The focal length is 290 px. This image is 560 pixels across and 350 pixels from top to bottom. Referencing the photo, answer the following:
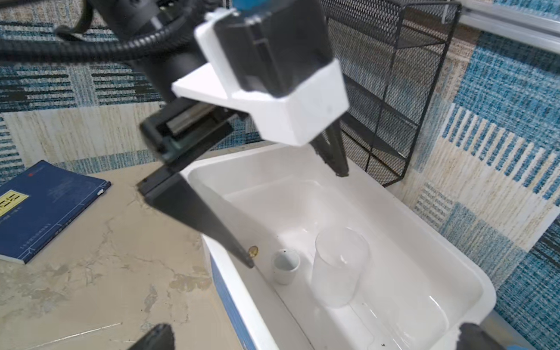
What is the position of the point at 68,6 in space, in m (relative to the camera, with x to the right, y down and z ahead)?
(-0.356, -0.270, 0.553)

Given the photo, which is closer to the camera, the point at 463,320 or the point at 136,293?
the point at 463,320

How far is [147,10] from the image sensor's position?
16.6 cm

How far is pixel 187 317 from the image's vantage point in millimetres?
415

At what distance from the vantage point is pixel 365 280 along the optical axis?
43.6cm

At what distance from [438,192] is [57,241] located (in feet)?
2.153

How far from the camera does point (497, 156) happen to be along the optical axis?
1.396 feet

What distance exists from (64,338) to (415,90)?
64.0 centimetres

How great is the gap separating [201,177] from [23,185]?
1.249 ft

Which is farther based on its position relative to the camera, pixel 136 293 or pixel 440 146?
pixel 440 146

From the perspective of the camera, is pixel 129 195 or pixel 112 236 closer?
pixel 112 236

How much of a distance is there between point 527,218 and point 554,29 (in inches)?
9.92

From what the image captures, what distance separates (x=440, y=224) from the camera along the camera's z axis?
538 mm

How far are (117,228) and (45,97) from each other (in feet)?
0.930

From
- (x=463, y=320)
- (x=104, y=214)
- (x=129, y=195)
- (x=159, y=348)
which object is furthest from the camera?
(x=129, y=195)

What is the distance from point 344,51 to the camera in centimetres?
68.5

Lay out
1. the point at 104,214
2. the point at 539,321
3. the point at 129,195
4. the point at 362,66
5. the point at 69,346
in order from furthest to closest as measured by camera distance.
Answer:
1. the point at 362,66
2. the point at 129,195
3. the point at 104,214
4. the point at 539,321
5. the point at 69,346

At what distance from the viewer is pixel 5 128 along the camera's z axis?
23.76 inches

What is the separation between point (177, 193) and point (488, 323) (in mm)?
512

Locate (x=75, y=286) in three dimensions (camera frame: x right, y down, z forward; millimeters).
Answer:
(-281, 146, 445)

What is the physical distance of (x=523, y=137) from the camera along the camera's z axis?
1.277ft

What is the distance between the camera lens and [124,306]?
1.394 ft

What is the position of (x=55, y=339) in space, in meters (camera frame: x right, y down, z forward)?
(-0.267, 0.188, 0.388)
